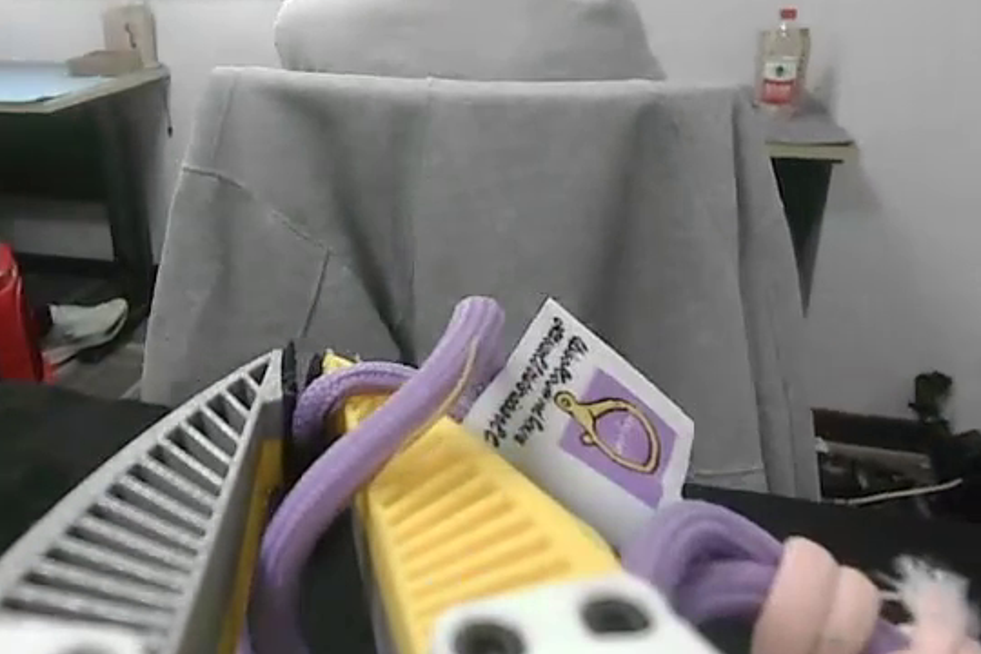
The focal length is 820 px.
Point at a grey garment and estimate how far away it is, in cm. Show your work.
Pixel: (460, 218)
Endpoints: (171, 212), (798, 296)
Size in the image = √((798 − 171)² + (296 − 212)²) = 633 px
Actual size ≈ 55.0 cm
Distance = focal length × actual size ÷ size in the image = 820 × 55.0 ÷ 633 = 71.2 cm
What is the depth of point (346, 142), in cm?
70.7
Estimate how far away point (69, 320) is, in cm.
230.5
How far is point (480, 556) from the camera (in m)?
0.088
